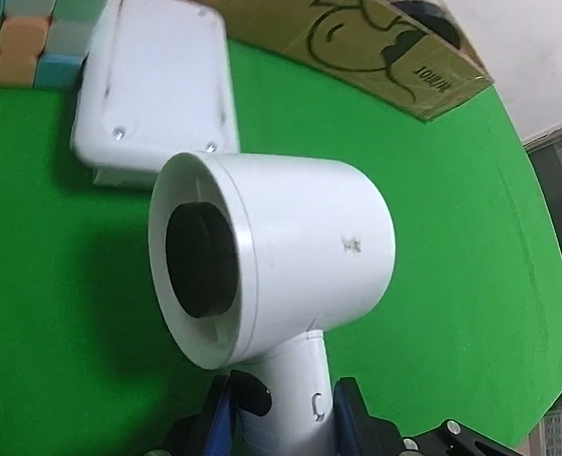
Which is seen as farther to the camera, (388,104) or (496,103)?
(496,103)

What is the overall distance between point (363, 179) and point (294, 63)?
6.04 inches

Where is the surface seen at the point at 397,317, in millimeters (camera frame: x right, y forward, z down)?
(67, 209, 50)

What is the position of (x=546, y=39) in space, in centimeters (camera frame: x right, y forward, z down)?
(114.1, 123.2, -88.4)

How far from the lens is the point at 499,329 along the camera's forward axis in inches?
11.69

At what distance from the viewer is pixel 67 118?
0.133 meters

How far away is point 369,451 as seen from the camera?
0.072 metres

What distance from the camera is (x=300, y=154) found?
8.10 inches

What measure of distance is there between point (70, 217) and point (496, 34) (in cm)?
167.3

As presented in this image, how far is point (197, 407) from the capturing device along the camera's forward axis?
0.123 meters

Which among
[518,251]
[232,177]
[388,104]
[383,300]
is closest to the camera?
[232,177]

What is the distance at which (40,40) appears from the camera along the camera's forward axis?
9.7 centimetres

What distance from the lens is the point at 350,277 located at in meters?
0.098

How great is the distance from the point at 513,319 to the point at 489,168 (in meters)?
0.194

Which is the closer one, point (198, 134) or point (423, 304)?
point (198, 134)

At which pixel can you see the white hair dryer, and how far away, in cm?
(275, 253), 8.4 cm

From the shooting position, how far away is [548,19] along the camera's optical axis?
1115mm

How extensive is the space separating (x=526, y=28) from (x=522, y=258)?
1386mm
